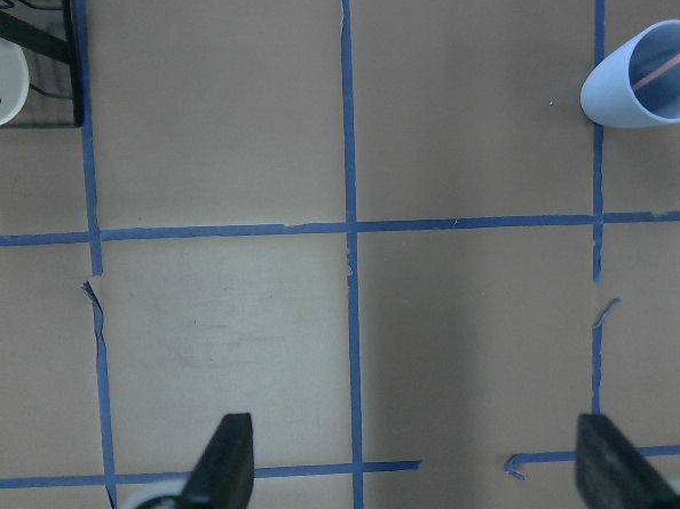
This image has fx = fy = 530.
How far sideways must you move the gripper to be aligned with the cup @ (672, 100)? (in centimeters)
24.9 cm right
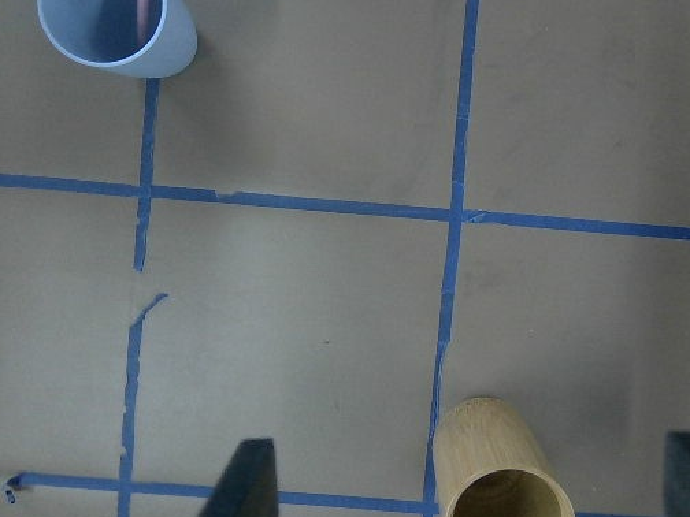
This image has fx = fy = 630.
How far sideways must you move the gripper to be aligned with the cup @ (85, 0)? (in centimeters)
23.9 cm left
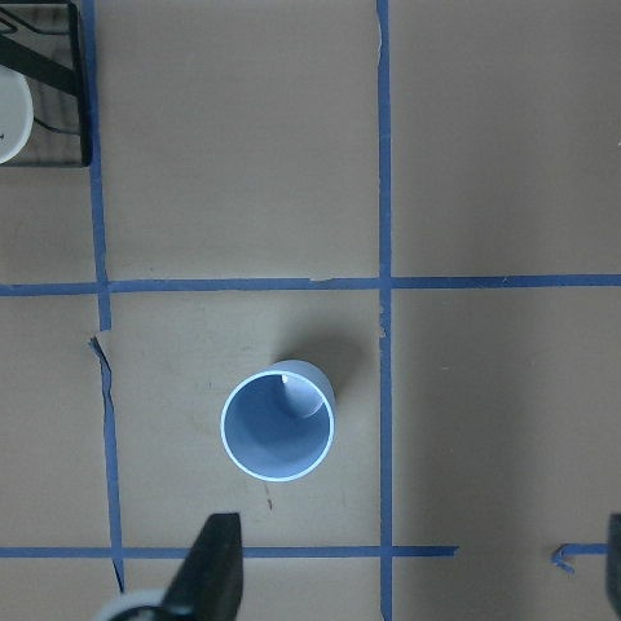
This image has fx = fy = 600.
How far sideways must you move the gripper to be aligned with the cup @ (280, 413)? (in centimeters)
9.4 cm left
